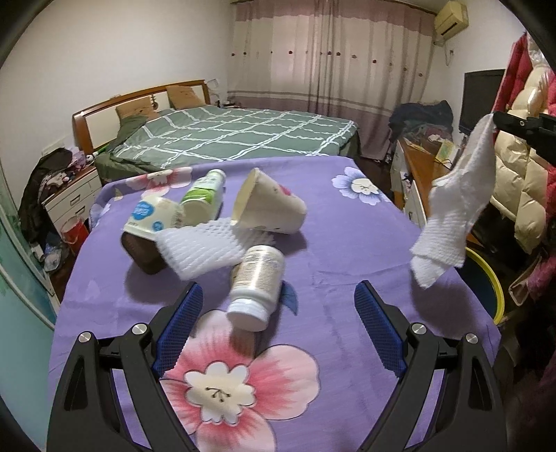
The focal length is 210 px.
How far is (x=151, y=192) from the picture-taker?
40.8cm

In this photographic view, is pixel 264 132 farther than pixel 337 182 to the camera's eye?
Yes

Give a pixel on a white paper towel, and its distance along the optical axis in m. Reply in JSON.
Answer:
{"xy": [455, 204], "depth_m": 0.168}

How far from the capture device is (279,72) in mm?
2504

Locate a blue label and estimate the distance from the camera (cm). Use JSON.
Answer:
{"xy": [152, 217], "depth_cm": 21.2}

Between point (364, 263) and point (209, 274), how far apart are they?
20.5 centimetres

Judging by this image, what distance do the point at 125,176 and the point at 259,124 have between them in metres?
1.127

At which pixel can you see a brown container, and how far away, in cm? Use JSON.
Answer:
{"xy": [144, 250], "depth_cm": 22.6}

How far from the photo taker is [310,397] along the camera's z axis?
0.476 ft

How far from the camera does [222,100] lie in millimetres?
2894

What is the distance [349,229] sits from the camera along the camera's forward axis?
0.327 m

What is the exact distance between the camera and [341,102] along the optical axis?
8.034ft

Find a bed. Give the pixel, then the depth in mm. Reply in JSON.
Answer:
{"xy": [226, 139], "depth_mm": 1283}

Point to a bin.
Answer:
[495, 288]

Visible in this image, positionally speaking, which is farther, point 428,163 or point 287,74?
point 287,74

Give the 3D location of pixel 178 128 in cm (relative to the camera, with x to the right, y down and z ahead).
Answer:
(-90.0, -92.7, 167.0)

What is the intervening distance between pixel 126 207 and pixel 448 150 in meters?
1.951

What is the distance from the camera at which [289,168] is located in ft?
1.538

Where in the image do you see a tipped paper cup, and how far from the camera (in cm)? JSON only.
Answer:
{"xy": [267, 204], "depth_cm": 26.0}

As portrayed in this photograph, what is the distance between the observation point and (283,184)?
0.429 metres

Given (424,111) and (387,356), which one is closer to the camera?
(387,356)

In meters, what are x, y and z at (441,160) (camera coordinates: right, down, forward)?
(1.324, -0.546, 1.268)

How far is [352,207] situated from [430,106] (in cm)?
237.7
